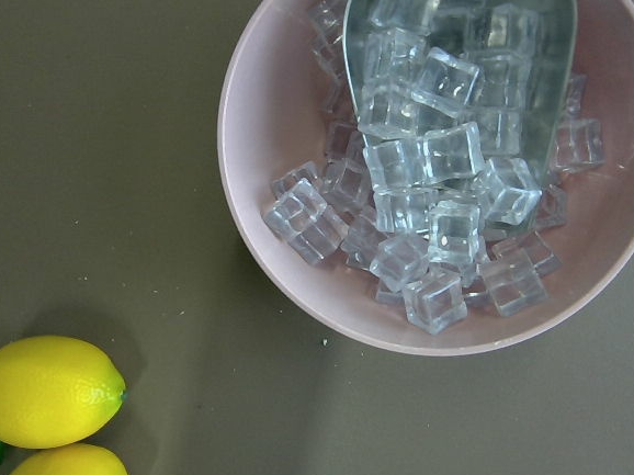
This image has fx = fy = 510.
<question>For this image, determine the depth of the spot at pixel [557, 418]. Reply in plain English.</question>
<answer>I'd say 0.315 m.</answer>
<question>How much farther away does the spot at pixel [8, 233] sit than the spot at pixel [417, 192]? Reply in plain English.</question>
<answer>Around 0.123 m deeper.</answer>
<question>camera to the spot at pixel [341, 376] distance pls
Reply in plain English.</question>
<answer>Approximately 0.334 m.</answer>
